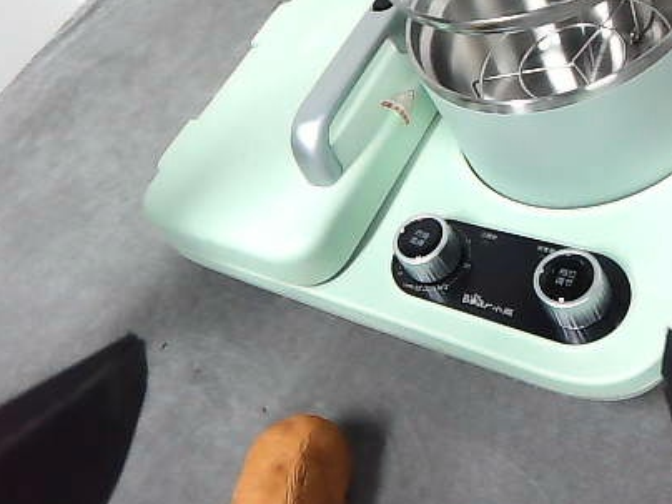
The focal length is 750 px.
1. is the potato left of the jaws
Return a boolean.
True
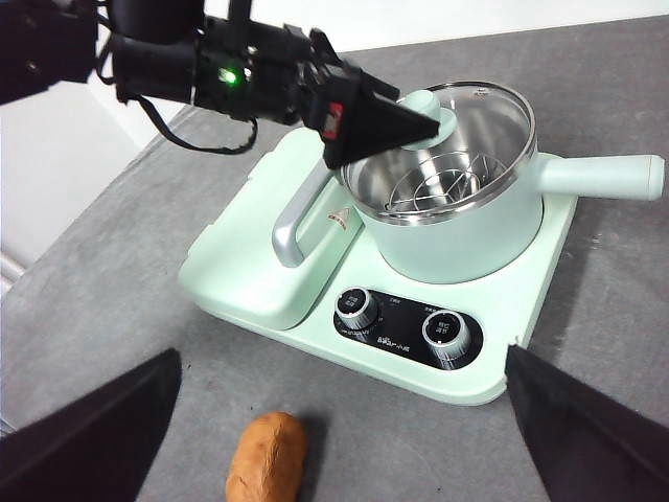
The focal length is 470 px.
2. is the potato left of the jaws
Return a boolean.
True
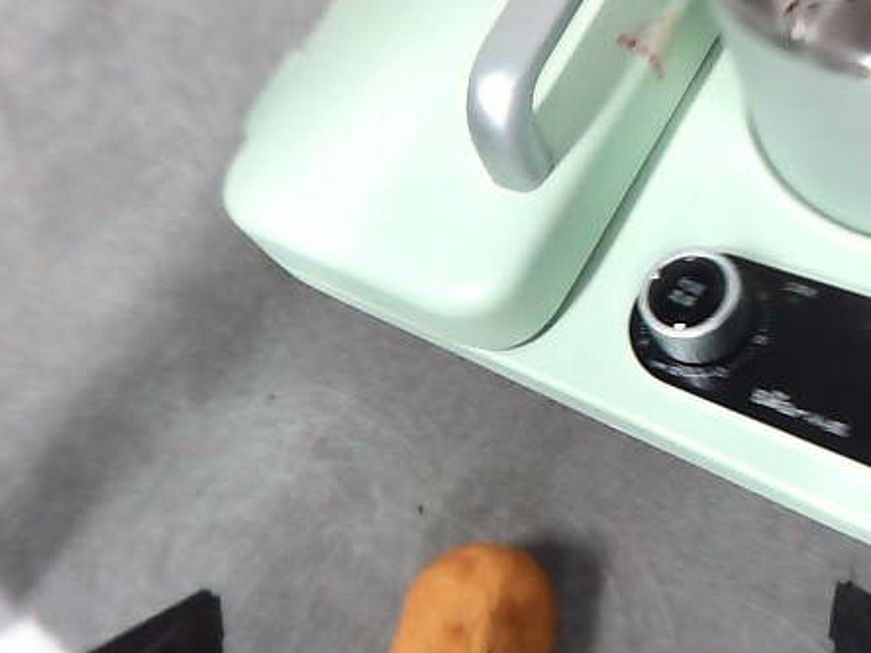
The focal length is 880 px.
3. is the potato left of the jaws
Return a boolean.
True
